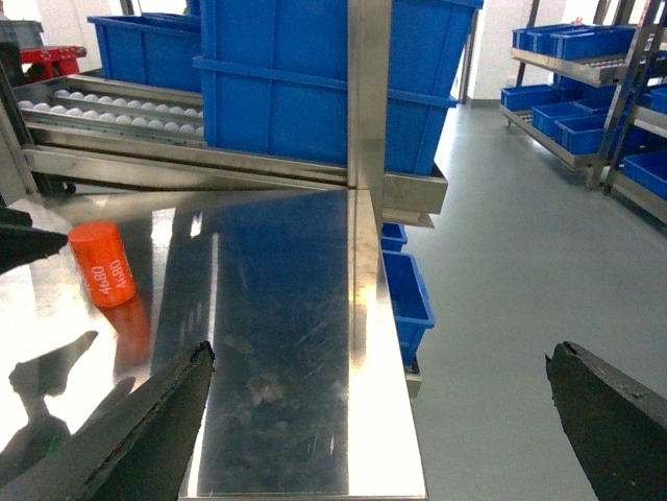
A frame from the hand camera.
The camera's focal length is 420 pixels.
What advance is still needed to bring the fingertips level with the orange capacitor at column 96, row 242 (millimetres)? Reply in plain English. Looking down the gripper's axis, the fingertips are behind the orange capacitor at column 96, row 242 by 285 mm.
How far to the left or right of where the gripper is pointing is the orange capacitor at column 96, row 242 (millimetres)? Reply in plain English. Lining my fingers up with the orange capacitor at column 96, row 242 takes a sideways move of 261 mm to the left.
